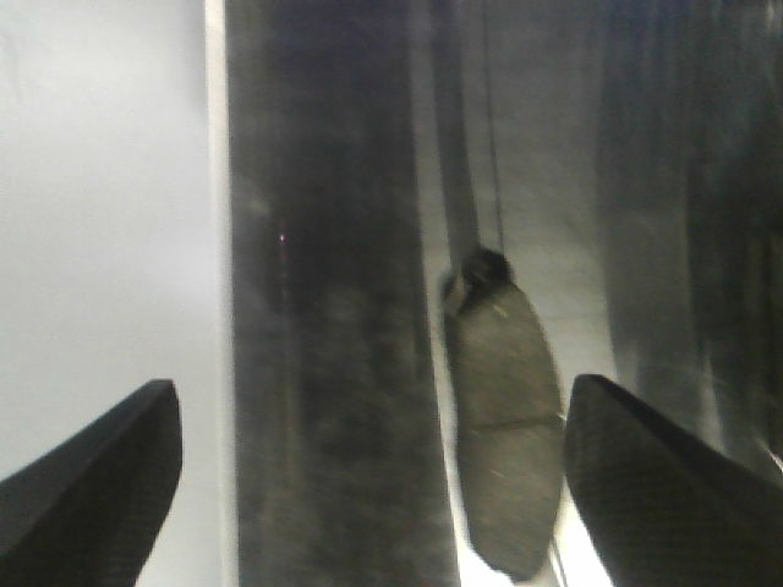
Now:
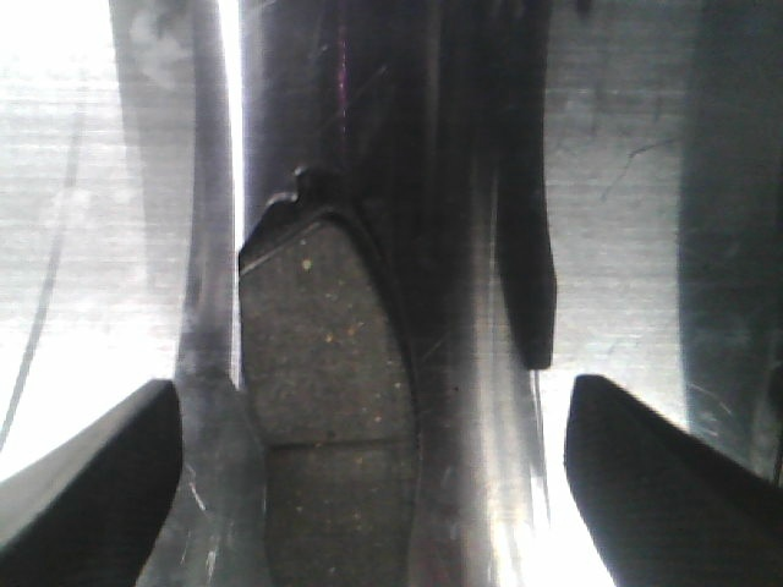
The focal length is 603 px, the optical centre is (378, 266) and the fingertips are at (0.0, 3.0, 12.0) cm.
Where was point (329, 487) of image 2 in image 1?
[513, 455]
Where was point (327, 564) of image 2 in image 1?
[516, 514]
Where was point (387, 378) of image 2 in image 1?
[546, 375]
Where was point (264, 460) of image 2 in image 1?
[472, 439]
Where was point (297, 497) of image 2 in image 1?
[494, 464]
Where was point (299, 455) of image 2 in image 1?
[494, 434]
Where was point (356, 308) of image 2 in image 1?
[527, 334]
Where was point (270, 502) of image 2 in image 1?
[478, 469]
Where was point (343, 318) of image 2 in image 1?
[521, 343]
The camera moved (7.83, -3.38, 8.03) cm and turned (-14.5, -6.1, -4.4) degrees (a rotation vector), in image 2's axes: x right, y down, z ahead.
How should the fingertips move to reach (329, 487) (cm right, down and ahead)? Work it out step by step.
Same point in image 1: (513, 455)
Lens distortion: small
Corrected for the turn = (513, 455) rotated by (14.5, 6.1, 4.4) degrees = (565, 311)
Shift in x = 565 − 329 = 236 px
Pixels from centre = 565 − 378 = 187 px
Depth = (focal length × move right − pixels from centre × move ahead) / shift = (603 × 7.83 − 187 × 8.03) / 236 = (4721.49 − 1501.61) / 236 = 3219.88 / 236 = 13.6 cm
Right of the camera = (x − centre x) × depth / focal length = (329 − 378) × 13.6 / 603 = -1.1 cm
Down from the camera = (y − centre y) × depth / focal length = (487 − 266) × 13.6 / 603 = 5.0 cm
Offset = (right, down, depth) − fingertips = (-1.1, 5.0, 13.6) − (0.0, 3.0, 12.0) = (-1.1, 2.0, 1.6) cm
Between the fingers? no
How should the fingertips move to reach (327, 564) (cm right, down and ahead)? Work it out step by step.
Same point in image 1: (516, 514)
Lens distortion: small
Corrected for the turn = (516, 514) rotated by (14.5, 6.1, 4.4) degrees = (560, 365)
Shift in x = 560 − 327 = 233 px
Pixels from centre = 560 − 378 = 182 px
Depth = (focal length × move right − pixels from centre × move ahead) / shift = (603 × 7.83 − 182 × 8.03) / 233 = (4721.49 − 1461.46) / 233 = 3260.03 / 233 = 14.0 cm
Right of the camera = (x − centre x) × depth / focal length = (327 − 378) × 14.0 / 603 = -1.2 cm
Down from the camera = (y − centre y) × depth / focal length = (564 − 266) × 14.0 / 603 = 6.9 cm
Offset = (right, down, depth) − fingertips = (-1.2, 6.9, 14.0) − (0.0, 3.0, 12.0) = (-1.2, 3.9, 2.0) cm
Between the fingers? no
